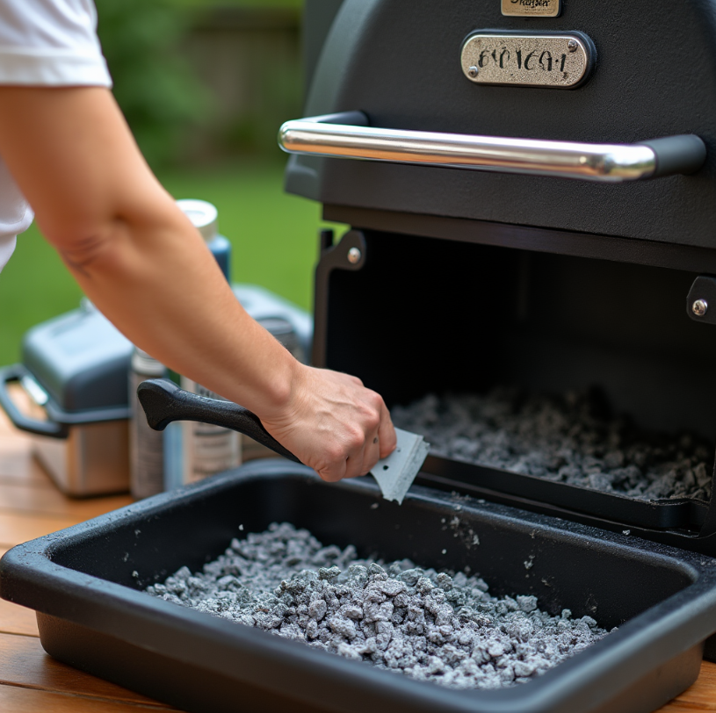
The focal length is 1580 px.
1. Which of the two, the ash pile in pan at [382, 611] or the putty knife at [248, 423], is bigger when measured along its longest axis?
ash pile in pan
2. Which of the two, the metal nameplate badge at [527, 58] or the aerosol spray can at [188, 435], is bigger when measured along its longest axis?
aerosol spray can
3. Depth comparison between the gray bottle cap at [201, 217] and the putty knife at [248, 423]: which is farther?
gray bottle cap
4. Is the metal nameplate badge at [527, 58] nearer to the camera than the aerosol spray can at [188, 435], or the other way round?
metal nameplate badge
